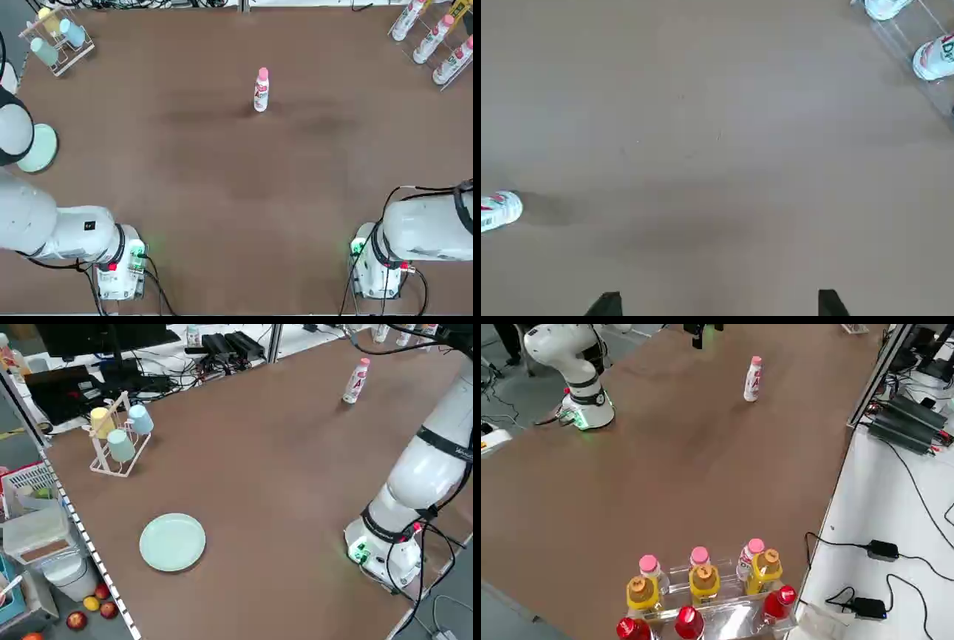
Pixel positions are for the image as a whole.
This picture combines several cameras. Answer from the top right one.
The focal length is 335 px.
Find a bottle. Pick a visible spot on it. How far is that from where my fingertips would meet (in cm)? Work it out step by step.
Where the fingertips would meet: at (723, 293), depth ≈ 15.6 cm
Bottle: at (492, 214), depth ≈ 59.3 cm
Forward = object depth − fingertip depth = 59.3 − 15.6 = 43.7 cm
Right of the fingertips ≈ -43.9 cm
Down from the fingertips ≈ 1.3 cm
Total distance = √(forward² + right² + down²) = √(43.7² + (-43.9)² + 1.3²) = 62.0 cm
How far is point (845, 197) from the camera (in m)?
0.645
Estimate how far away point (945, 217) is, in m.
0.641
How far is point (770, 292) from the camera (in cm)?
67.9
